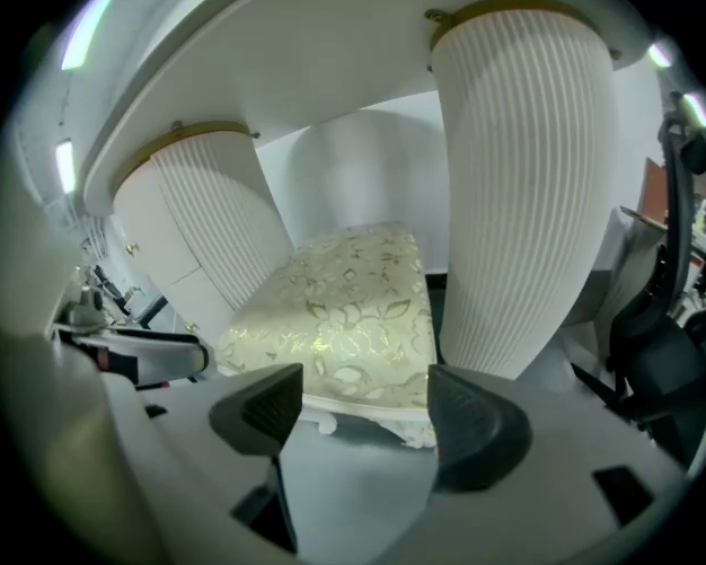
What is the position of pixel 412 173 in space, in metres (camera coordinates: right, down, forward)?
(0.200, -0.373, 0.499)

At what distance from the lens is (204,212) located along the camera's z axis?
24.4cm

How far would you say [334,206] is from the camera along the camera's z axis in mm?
640

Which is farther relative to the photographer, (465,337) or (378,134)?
(378,134)

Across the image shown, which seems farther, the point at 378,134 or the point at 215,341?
the point at 378,134

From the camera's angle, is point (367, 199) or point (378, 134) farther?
point (367, 199)

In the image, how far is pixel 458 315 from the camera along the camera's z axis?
343 millimetres

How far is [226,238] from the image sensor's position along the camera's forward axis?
288 millimetres

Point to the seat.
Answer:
(347,306)

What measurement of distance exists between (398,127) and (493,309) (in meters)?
0.581

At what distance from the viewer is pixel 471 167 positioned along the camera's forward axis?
0.577 ft

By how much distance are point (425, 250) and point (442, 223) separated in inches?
5.22

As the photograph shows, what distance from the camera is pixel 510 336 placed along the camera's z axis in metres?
0.233

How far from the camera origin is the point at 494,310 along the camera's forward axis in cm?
24.1

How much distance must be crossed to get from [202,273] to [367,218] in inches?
22.15

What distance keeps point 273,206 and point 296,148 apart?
32.5 cm

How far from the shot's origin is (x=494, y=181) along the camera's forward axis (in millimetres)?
153

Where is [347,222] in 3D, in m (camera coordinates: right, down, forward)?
(-0.021, -0.245, 0.672)
